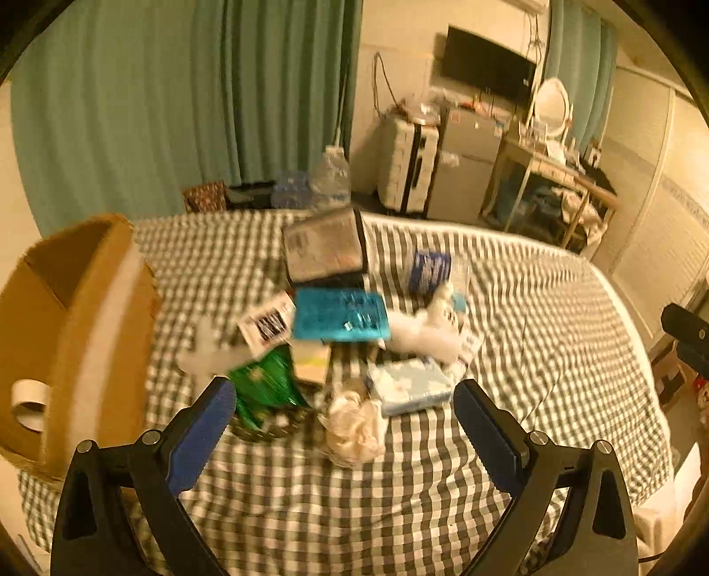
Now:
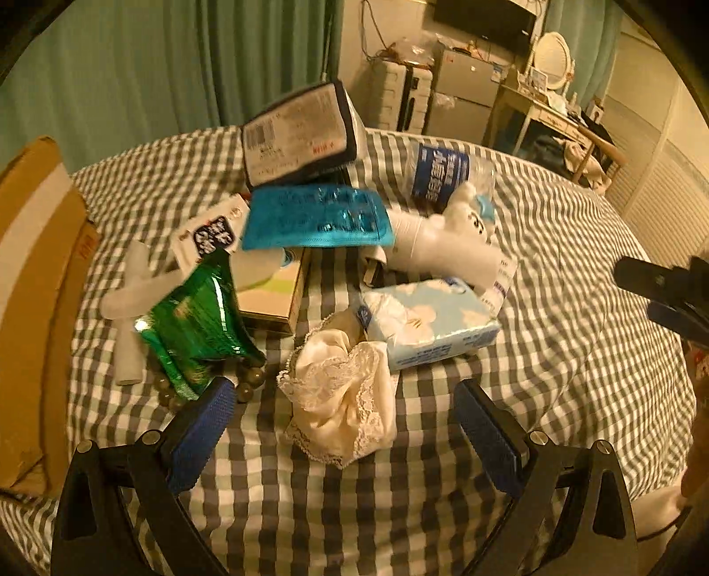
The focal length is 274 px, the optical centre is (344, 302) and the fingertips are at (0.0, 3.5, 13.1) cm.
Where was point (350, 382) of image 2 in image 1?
[360, 421]
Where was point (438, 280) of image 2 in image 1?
[417, 360]
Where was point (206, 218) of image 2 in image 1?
[263, 308]
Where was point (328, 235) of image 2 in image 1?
[349, 332]
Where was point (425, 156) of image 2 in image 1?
[418, 261]
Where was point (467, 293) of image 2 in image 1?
[435, 369]
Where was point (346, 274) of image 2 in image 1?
[358, 352]
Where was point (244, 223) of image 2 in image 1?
[293, 318]
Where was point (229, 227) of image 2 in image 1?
[282, 319]
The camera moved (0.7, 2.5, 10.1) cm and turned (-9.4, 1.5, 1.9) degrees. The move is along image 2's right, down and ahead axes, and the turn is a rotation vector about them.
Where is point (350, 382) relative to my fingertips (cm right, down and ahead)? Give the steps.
Same point in image 1: (360, 421)
Lens distortion: too large to triangulate
Depth by eye ≈ 10.9 cm
Right of the camera = (x - centre x) × depth / focal length = (350 - 344) × 10.9 / 274 = 0.2 cm
Down from the camera = (y - centre y) × depth / focal length = (382 - 302) × 10.9 / 274 = 3.2 cm
From the fingertips = (right, down, depth) - fingertips = (0.2, 3.2, 10.9) - (0.0, 3.5, 13.1) = (0.2, -0.3, -2.2) cm
If I closed now, would that point be between the fingertips? yes
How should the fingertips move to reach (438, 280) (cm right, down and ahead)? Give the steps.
Same point in image 1: (417, 360)
Lens distortion: too large to triangulate
Depth by eye ≈ 15.7 cm
Right of the camera ≈ 5.7 cm
Down from the camera ≈ -1.3 cm
From the fingertips = (right, down, depth) - fingertips = (5.7, -1.3, 15.7) - (0.0, 3.5, 13.1) = (5.7, -4.8, 2.6) cm
If I closed now, would that point be between the fingertips? no
